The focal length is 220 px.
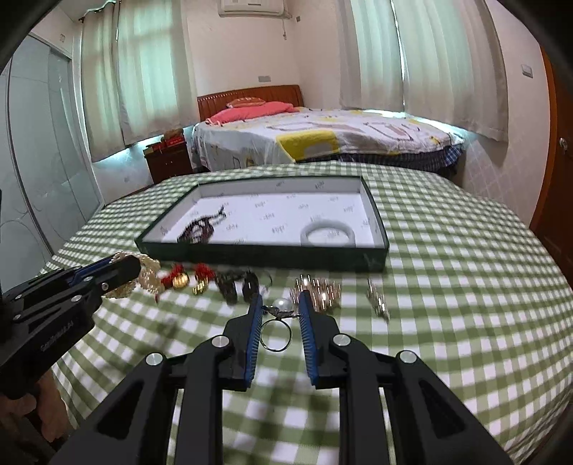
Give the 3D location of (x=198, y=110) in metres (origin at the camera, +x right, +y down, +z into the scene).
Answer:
(-0.910, -1.541, 2.025)

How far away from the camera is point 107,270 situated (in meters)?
0.12

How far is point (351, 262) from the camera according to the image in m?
0.22

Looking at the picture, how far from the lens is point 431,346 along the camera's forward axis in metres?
0.14

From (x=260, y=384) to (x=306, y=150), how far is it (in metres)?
0.64

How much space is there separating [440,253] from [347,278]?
137mm

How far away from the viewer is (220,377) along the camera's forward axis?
2.50 inches

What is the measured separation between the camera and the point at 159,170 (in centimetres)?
190.2

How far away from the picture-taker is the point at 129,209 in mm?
483

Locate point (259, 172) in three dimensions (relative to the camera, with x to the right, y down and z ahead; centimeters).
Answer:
(-5.3, -19.4, 55.4)

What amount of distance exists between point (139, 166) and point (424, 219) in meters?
2.70

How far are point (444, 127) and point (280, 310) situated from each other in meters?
1.74

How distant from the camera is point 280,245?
0.22 m

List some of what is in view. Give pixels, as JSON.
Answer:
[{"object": "pearl ring", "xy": [276, 331]}]

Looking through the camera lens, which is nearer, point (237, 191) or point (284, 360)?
point (284, 360)

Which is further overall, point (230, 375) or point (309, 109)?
point (309, 109)

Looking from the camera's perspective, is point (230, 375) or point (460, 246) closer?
point (230, 375)

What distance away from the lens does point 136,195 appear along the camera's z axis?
22.76 inches
